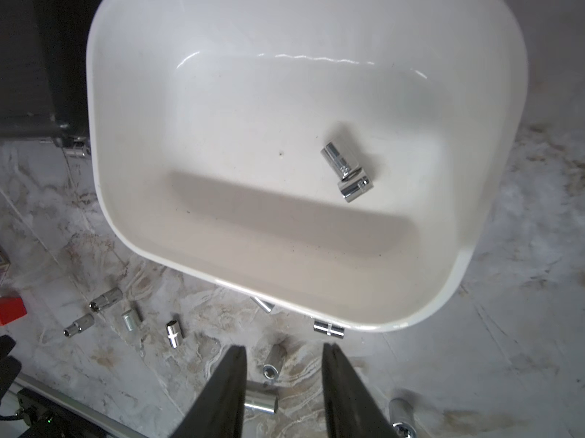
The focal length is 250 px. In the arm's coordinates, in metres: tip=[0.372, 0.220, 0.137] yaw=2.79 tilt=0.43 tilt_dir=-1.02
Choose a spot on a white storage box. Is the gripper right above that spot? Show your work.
White storage box: at (98, 113)
Going straight down, the gripper lands at: (334, 257)
Gap right in the image ≈ -0.158 m
Gap up in the image ≈ 0.100 m
Image right, in the arm's axes = (cos(yaw), sin(yaw)) = (cos(2.79), sin(2.79)) = (-0.939, 0.344)
Image up, in the arm's axes = (-sin(yaw), cos(yaw)) = (-0.344, -0.939)
Move = gap right · image right + gap up · image up = -0.158 · (-0.939, 0.344) + 0.100 · (-0.344, -0.939) = (0.114, -0.148) m
Goal = tip + move = (0.372, 0.220) + (0.114, -0.148) = (0.486, 0.072) m
Distance to move = √(0.114² + (-0.148)²) = 0.187 m
Lined up (within 0.02 m)? 0.187 ≥ 0.02, so no
